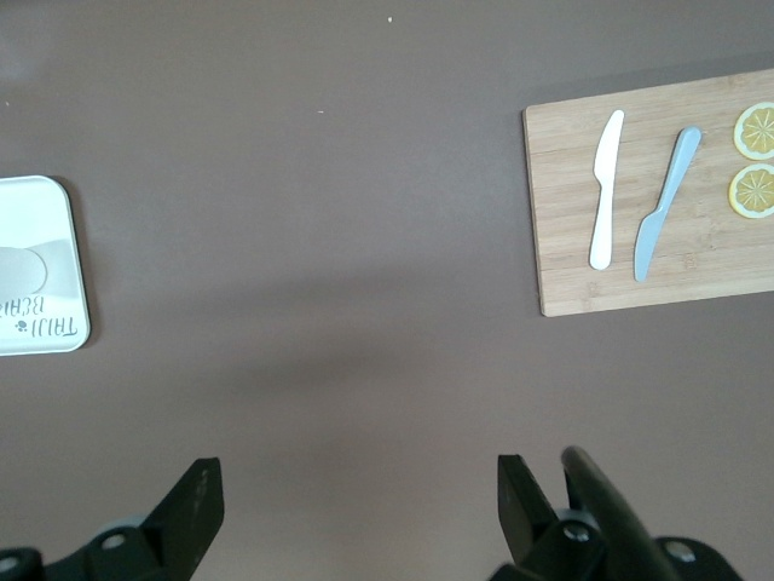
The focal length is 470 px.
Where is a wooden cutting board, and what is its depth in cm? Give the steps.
Position in the image: (714, 253)
Endpoints: (646, 89), (670, 301)
Apparent span = √((670 − 646)² + (301 − 89)²) = 213 px
True span ≈ 23.8 cm
Depth = focal length × true span ÷ apparent span = 470 × 23.8 ÷ 213 = 52.5 cm
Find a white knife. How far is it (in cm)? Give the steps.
Position in the image: (600, 254)
Endpoints: (597, 269), (611, 115)
Apparent span = √((611 − 597)² + (269 − 115)²) = 155 px
True span ≈ 16.9 cm
Depth = focal length × true span ÷ apparent span = 470 × 16.9 ÷ 155 = 51.2 cm
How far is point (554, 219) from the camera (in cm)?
52.8
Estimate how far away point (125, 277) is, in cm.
58.5
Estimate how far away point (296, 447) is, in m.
0.602
